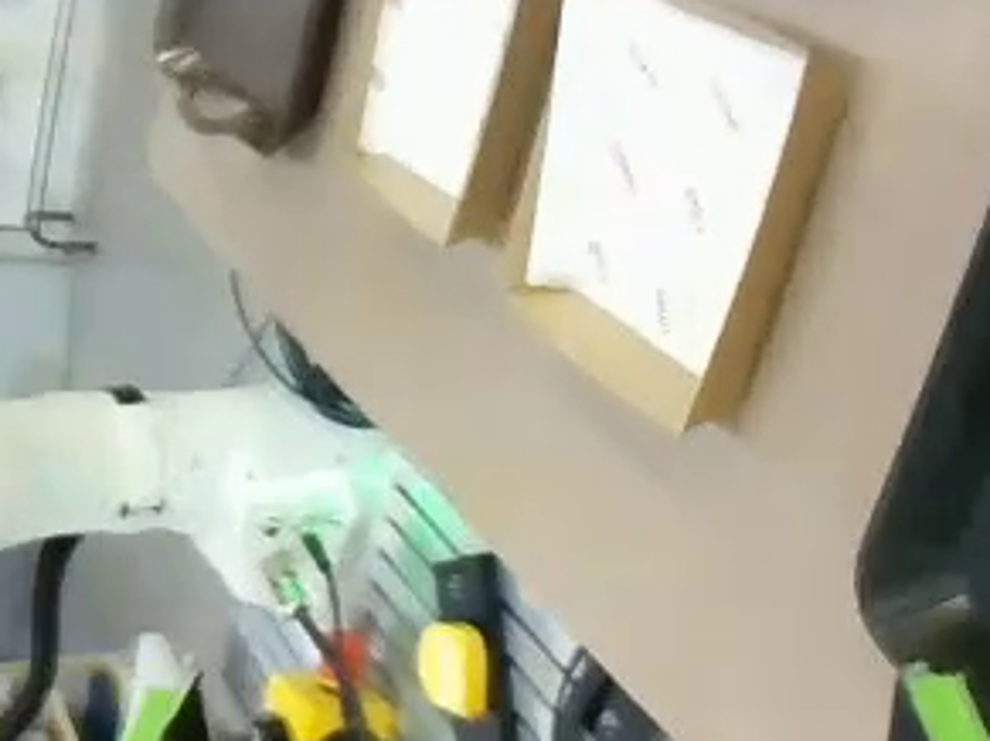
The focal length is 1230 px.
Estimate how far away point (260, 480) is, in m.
0.940
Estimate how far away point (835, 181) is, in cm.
41.7
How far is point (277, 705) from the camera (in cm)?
93.9
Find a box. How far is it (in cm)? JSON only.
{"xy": [675, 175], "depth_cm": 47.7}
